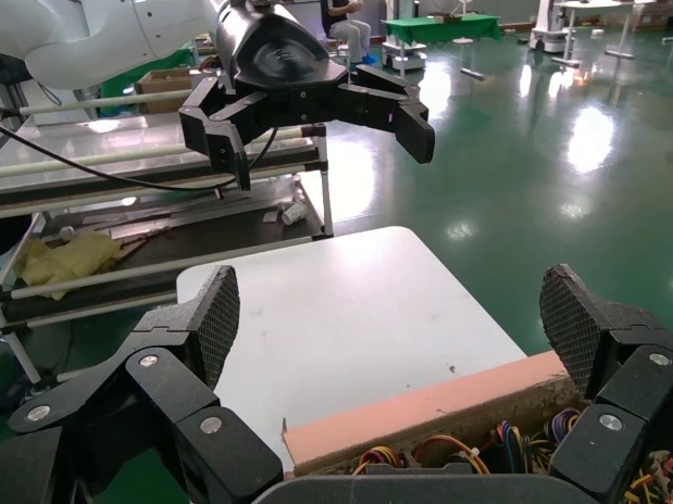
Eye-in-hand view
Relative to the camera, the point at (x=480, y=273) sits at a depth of 226 centimetres.
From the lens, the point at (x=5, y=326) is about 147 centimetres away.
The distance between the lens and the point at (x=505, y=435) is 37 centimetres.
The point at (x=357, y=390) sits 77 centimetres from the camera.
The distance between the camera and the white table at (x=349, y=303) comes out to 96 centimetres.
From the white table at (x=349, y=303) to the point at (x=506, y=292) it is 138 centimetres.
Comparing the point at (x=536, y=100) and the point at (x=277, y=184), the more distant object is the point at (x=536, y=100).
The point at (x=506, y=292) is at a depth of 212 centimetres.
